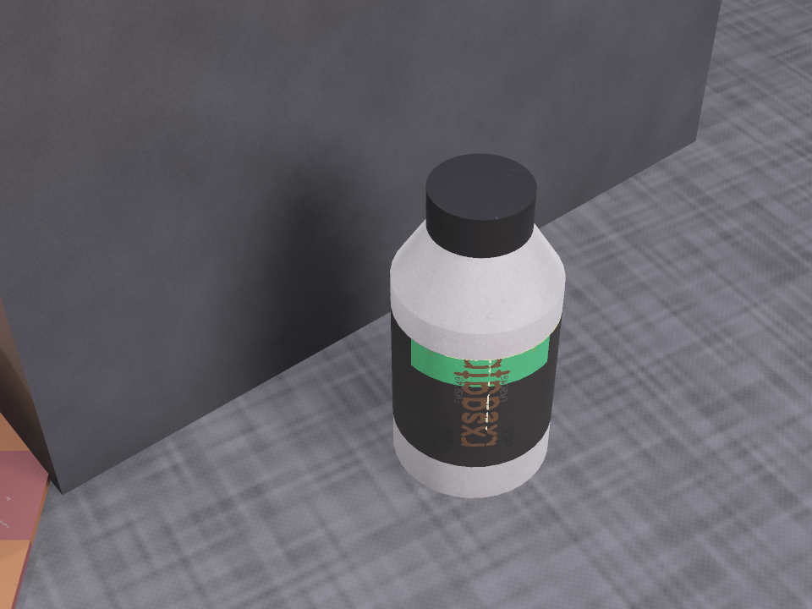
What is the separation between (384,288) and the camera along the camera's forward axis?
0.433 metres

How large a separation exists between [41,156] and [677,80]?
273mm

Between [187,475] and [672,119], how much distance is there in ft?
0.816

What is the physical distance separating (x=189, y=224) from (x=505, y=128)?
129 mm

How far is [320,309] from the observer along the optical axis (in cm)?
41.6

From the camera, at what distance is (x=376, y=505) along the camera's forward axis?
0.378m

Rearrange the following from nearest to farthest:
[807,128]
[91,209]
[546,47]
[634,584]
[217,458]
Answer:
[91,209], [634,584], [217,458], [546,47], [807,128]

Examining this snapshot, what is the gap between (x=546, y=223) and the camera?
1.574 feet

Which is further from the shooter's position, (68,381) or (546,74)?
(546,74)

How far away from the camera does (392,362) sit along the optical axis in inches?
14.49

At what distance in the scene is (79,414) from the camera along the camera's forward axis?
0.367 metres

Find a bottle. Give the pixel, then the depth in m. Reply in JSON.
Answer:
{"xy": [475, 331], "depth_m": 0.332}

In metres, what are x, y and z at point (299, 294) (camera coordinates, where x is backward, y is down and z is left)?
(-0.405, -0.003, 0.036)

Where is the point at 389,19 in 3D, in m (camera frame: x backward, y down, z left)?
(-0.364, -0.085, 0.005)

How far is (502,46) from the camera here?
0.405 metres

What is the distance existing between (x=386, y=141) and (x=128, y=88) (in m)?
0.101

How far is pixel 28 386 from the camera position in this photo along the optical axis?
13.71 inches
